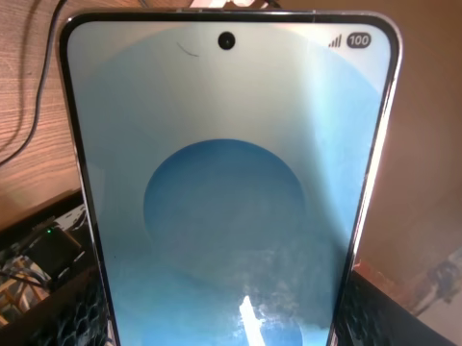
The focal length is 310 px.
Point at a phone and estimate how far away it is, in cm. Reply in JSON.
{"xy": [229, 102], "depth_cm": 6.8}
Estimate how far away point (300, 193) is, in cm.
7.6
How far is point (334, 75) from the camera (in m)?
0.065
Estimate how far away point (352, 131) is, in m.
0.070
